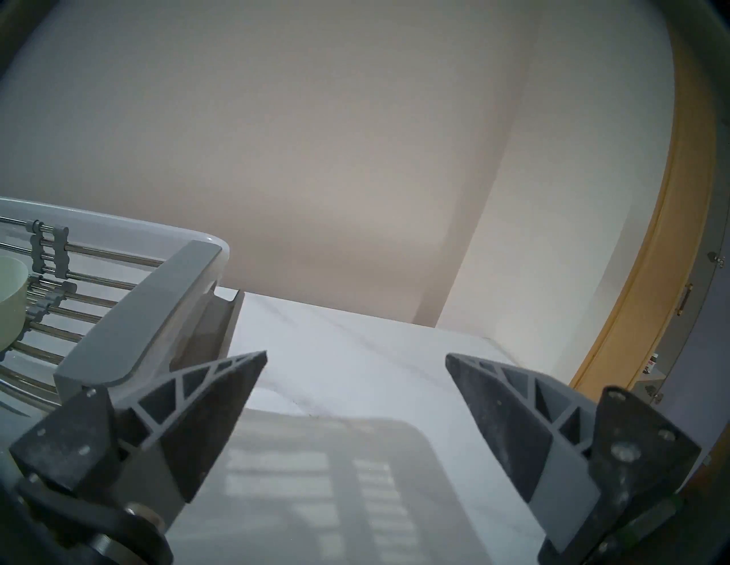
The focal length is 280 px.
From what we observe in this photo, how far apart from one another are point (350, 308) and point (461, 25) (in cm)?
108.6

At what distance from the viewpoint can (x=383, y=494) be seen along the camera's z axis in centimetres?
31.5

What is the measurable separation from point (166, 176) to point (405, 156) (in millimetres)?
778

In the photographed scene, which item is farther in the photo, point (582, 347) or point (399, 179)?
point (399, 179)

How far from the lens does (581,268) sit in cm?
63.9

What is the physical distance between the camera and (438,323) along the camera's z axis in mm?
1182

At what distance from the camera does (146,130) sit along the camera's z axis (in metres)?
0.73

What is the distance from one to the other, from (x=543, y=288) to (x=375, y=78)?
80.6cm

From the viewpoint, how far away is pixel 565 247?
2.261 feet

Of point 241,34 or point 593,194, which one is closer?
point 593,194

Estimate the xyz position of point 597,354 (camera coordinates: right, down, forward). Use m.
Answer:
(0.657, 0.208, 0.674)

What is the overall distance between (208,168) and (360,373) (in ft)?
2.50

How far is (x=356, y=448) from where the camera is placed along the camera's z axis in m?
0.37

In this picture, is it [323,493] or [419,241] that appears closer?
[323,493]

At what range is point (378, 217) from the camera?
3.209ft

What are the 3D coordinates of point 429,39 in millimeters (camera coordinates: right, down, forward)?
(221, -774, 782)

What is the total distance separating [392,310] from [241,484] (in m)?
0.90

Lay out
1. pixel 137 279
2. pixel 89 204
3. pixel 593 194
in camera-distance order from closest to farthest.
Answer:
pixel 137 279, pixel 593 194, pixel 89 204

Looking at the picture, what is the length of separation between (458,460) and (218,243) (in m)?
0.46

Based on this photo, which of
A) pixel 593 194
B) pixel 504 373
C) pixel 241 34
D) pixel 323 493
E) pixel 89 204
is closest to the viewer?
pixel 504 373

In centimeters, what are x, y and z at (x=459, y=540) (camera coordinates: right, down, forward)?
(11.8, 31.1, 27.2)

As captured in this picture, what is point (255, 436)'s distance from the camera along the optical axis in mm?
344

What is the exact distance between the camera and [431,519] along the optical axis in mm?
295
